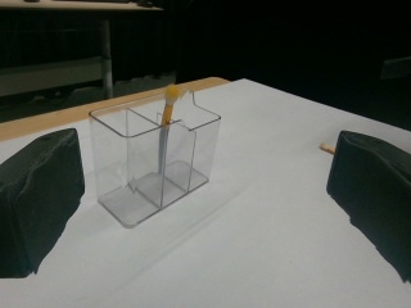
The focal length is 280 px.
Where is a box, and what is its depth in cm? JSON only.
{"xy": [154, 159], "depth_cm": 25.0}
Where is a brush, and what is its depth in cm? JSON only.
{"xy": [166, 128], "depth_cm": 24.3}
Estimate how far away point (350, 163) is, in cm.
8.6
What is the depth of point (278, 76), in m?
1.201
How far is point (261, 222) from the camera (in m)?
0.294
